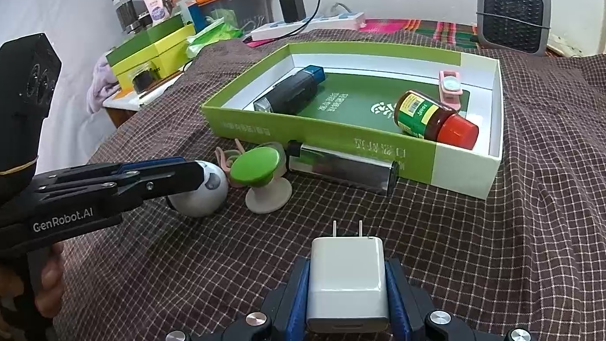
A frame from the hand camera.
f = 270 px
Set the gripper width for the white plug adapter: how wide is it? In cm, please. Answer in JSON. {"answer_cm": 3.1}
